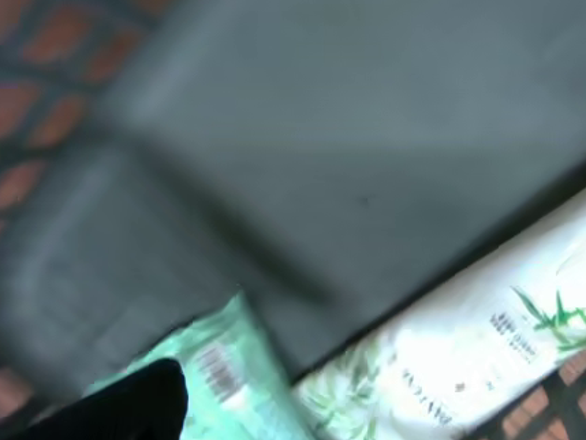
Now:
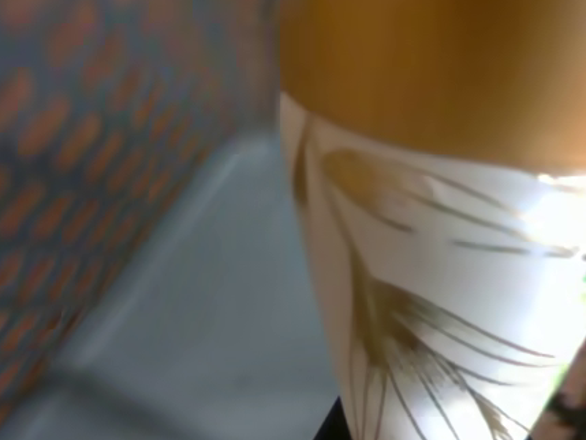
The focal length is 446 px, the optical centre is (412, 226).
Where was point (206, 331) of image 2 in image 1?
[371, 160]
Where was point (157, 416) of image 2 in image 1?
[280, 264]
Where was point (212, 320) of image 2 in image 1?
[383, 145]
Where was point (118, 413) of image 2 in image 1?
[229, 244]
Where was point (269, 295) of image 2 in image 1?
[480, 128]
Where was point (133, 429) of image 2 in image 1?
[245, 273]
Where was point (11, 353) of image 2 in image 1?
[101, 113]
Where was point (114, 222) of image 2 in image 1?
out of view
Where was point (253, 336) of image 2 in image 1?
[438, 188]
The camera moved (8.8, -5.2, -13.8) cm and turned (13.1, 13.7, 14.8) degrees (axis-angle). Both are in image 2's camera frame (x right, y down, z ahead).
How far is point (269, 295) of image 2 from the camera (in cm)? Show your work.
Match in image 1: (480, 128)
Lens distortion: small
Without the rotation = (480, 128) rotated by (-13.1, -13.7, -14.8) degrees = (360, 231)
Shift in x = 360 − 269 = 91 px
Pixels from centre = 360 − 412 = -52 px
Depth = (focal length × move right − pixels from centre × move ahead) / shift = (446 × 8.8 − (-52) × (-13.8)) / 91 = (3924.8 − 717.6) / 91 = 3207.2 / 91 = 35.2 cm
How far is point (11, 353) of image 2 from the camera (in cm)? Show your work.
Match in image 1: (101, 113)
Lens distortion: too large to triangulate
Estimated depth ≈ 29.5 cm
